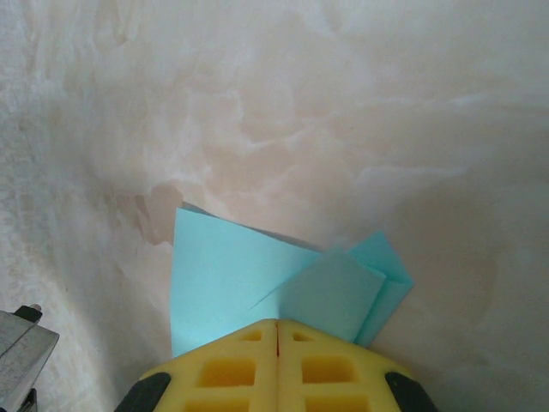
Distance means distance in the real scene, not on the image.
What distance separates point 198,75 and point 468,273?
9.4cm

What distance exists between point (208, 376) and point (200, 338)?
59 mm

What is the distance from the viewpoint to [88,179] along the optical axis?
0.610 ft

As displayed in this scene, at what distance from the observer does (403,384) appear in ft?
0.197

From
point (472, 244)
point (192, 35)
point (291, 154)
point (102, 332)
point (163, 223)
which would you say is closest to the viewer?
point (472, 244)

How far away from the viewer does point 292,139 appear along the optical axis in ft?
0.281

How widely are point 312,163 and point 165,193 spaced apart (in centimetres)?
7.2

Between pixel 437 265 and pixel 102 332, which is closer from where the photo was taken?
pixel 437 265

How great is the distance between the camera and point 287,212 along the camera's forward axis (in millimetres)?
89

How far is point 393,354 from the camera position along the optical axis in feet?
0.240

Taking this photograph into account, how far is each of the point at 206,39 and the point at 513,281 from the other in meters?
0.101

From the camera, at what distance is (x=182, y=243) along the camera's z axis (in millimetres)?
126

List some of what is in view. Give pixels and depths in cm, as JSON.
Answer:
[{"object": "paper", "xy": [219, 275], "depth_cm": 11.2}]

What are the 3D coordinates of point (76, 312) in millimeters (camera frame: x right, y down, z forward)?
(-137, 71, 231)

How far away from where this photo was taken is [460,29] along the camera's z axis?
5.8 centimetres

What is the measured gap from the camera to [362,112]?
0.236ft

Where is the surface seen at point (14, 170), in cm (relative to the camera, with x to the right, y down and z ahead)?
(-24.7, -3.7, 31.7)

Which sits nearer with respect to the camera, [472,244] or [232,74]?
[472,244]
